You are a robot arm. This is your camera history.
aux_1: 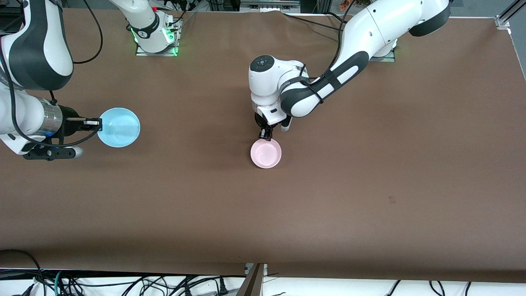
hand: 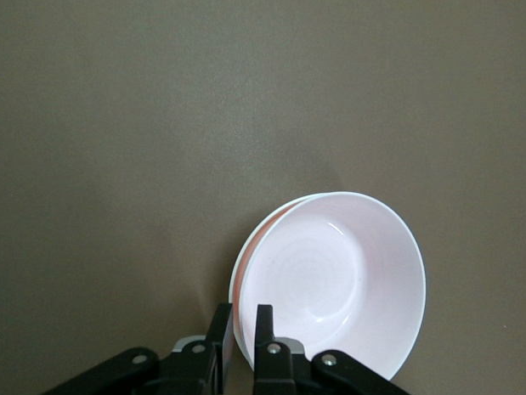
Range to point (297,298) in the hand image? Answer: about 8.6 in
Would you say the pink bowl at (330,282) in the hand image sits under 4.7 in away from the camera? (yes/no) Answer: no
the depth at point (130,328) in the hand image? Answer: about 8.1 in
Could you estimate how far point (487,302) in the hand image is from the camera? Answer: about 10.3 in
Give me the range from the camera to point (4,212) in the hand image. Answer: about 7.7 in
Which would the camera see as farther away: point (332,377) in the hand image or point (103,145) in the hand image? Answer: point (103,145) in the hand image
